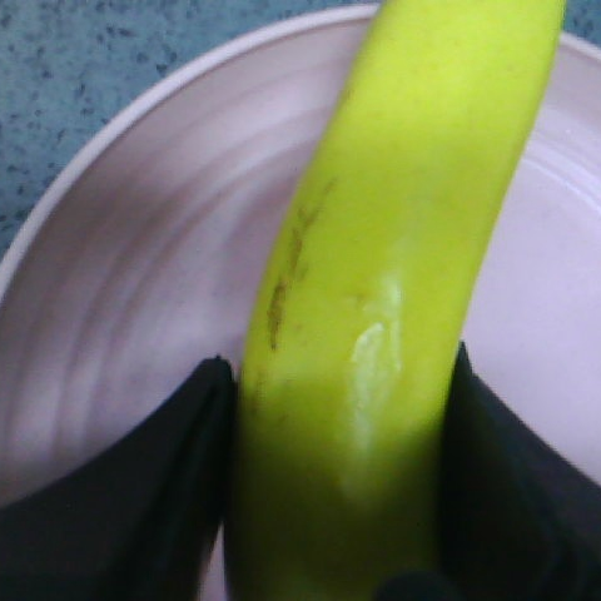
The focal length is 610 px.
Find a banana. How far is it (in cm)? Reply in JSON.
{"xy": [364, 293], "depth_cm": 10.3}
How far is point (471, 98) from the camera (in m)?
0.111
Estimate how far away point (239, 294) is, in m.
0.146
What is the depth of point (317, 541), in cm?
10.0
